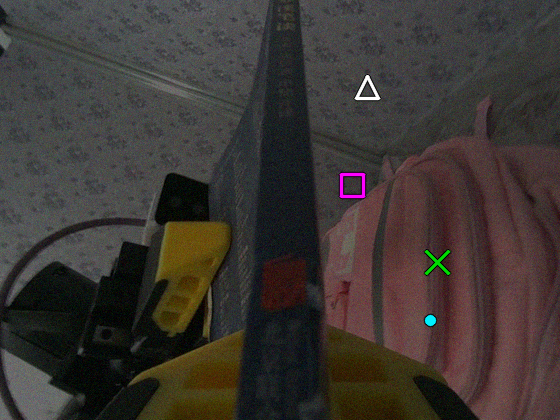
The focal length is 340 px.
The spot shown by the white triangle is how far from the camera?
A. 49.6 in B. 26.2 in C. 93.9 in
B
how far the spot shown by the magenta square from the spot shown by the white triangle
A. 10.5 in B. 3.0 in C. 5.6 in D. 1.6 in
A
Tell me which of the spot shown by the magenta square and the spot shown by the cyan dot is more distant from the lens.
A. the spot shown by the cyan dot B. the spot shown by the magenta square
B
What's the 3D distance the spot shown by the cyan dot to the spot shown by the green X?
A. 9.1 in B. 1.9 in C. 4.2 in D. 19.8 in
B
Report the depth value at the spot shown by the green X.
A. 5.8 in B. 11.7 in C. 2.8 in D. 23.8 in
B
